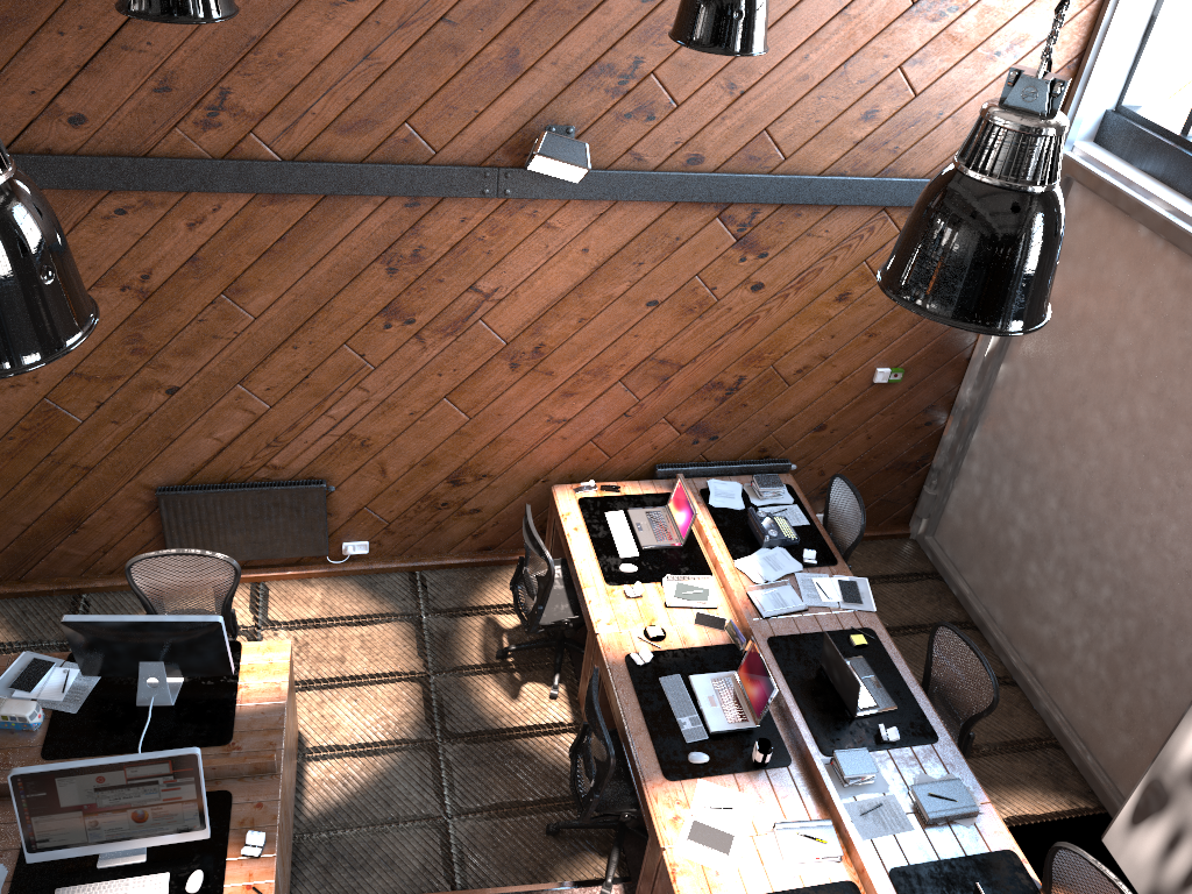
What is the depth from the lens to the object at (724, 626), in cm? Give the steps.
Edges: (695, 612), (746, 643)
True size parallel to the image plane: about 33.8 cm
Apparent size = sqrt((746 - 695)^2 + (643 - 612)^2) = 60 px
Focal length: about 1030 px
Distance from the camera = focal length * true size / apparent size = 1030 * 33.8 / 60 = 580.2 cm
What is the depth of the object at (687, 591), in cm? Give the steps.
Edges: (663, 590), (718, 591)
True size parallel to the image plane: about 33.0 cm
Apparent size = sqrt((718 - 663)^2 + (591 - 590)^2) = 55 px
Distance from the camera = focal length * true size / apparent size = 1030 * 33.0 / 55 = 618.0 cm
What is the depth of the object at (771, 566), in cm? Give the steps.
Edges: (755, 581), (802, 566)
True size parallel to the image plane: about 31.3 cm
Apparent size = sqrt((802 - 755)^2 + (581 - 566)^2) = 49 px
Distance from the camera = focal length * true size / apparent size = 1030 * 31.3 / 49 = 657.9 cm
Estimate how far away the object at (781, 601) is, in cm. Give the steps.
Edges: (747, 592), (807, 609)
True size parallel to the image plane: about 37.1 cm
Apparent size = sqrt((807 - 747)^2 + (609 - 592)^2) = 62 px
Distance from the camera = focal length * true size / apparent size = 1030 * 37.1 / 62 = 616.3 cm
